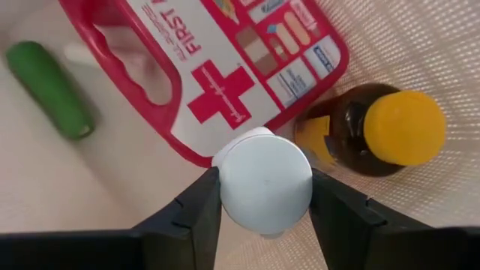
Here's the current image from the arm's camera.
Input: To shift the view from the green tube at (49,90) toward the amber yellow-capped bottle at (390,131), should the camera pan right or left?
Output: right
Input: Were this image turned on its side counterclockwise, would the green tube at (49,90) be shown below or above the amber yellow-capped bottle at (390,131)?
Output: below
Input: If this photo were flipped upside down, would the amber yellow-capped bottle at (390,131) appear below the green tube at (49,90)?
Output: no
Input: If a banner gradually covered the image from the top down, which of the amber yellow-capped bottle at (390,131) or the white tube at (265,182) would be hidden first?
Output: the amber yellow-capped bottle
